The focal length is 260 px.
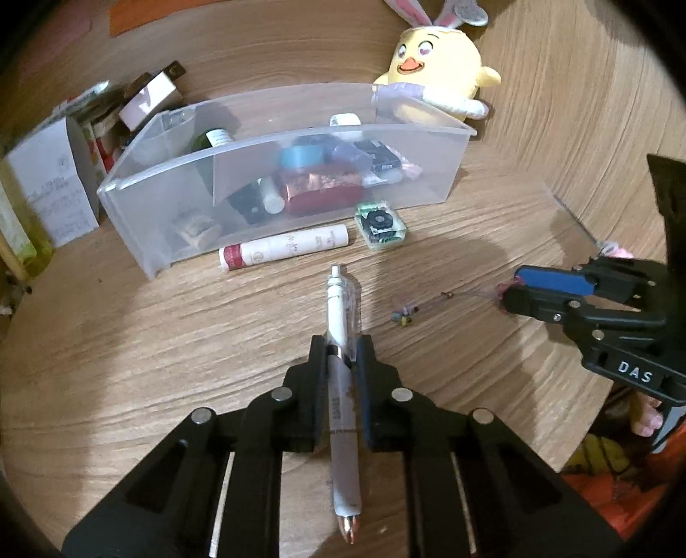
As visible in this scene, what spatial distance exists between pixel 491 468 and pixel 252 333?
126 millimetres

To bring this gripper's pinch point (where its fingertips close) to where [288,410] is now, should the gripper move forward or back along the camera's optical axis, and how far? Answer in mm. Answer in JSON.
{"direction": "back", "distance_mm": 56}

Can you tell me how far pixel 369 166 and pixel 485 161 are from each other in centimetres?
23.9

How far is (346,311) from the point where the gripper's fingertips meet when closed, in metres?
0.02

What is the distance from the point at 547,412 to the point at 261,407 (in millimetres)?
155

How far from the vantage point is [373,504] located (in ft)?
0.27

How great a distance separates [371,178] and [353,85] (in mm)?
166

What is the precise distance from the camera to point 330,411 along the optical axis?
104mm

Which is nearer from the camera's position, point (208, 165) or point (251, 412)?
point (251, 412)

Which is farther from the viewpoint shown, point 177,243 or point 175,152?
point 175,152

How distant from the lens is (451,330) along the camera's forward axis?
14.1cm

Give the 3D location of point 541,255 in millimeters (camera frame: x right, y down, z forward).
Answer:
(179, -20, 188)

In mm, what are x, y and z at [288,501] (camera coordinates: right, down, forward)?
(-24, 98, 83)

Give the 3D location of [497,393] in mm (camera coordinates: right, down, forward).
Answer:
(85, 63, 116)

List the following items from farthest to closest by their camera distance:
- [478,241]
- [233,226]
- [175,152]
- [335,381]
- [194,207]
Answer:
[175,152] → [478,241] → [233,226] → [194,207] → [335,381]

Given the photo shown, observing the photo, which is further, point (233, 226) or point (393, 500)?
point (233, 226)

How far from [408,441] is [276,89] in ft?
0.98

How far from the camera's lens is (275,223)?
0.573 feet

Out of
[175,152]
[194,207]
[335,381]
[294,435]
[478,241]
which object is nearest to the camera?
[294,435]

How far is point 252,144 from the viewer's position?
120mm

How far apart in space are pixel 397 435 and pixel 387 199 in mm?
167

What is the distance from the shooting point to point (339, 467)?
0.286 feet

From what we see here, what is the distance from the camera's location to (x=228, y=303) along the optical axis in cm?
14.6

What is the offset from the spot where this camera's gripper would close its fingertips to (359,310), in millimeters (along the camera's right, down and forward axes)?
(10, -17, 18)

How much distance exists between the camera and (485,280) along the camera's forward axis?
0.17 metres

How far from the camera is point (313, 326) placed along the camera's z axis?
0.461ft

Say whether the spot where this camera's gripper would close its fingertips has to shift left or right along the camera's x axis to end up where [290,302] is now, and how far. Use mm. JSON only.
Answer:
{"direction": "left", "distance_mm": 30}
